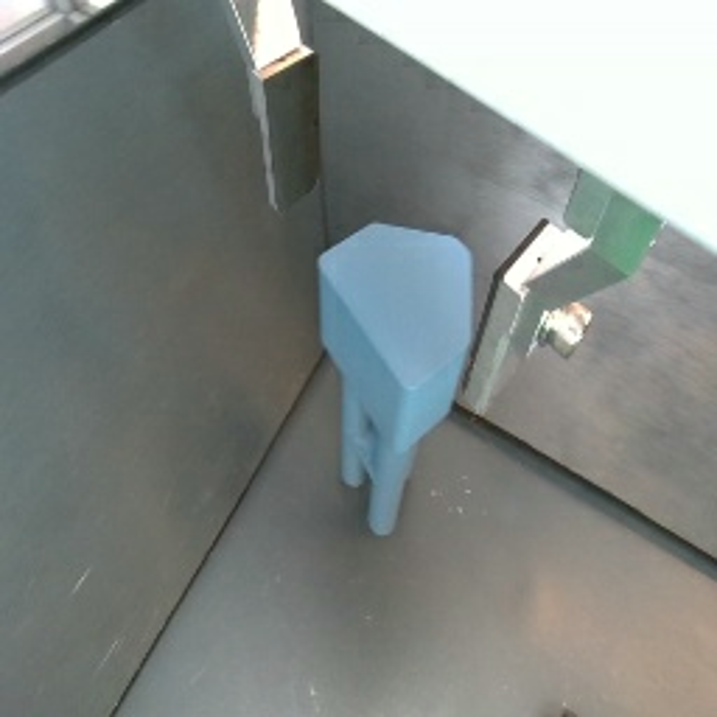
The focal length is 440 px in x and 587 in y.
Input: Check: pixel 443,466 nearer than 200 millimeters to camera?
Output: No
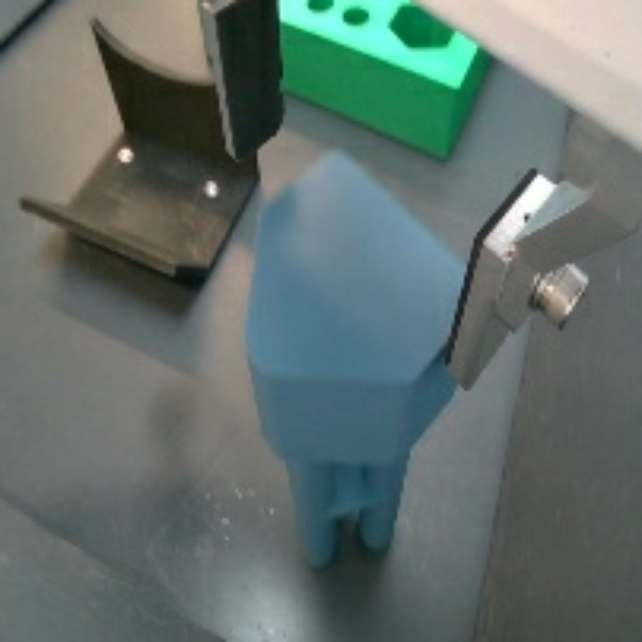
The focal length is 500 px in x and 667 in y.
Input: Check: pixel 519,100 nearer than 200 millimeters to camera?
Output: No
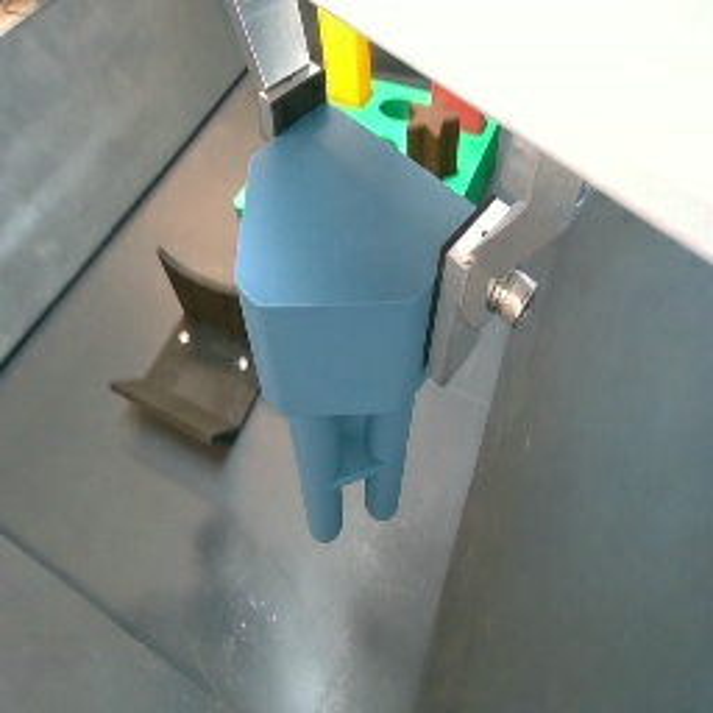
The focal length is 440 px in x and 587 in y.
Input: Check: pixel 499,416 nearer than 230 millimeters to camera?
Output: No
